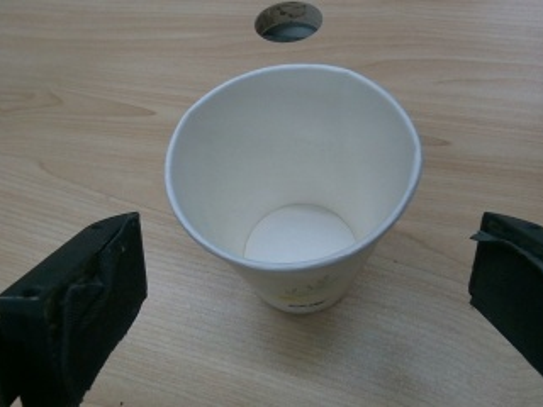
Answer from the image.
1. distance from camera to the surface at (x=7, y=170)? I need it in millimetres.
224 millimetres.
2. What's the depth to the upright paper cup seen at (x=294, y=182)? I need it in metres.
0.170 metres.
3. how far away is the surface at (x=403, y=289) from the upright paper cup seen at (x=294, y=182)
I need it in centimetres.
6.8 centimetres.
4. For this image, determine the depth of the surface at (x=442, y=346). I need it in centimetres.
14.8 centimetres.
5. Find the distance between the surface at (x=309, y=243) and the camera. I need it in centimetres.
17.4 centimetres.
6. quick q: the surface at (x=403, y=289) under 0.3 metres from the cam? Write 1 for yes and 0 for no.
1
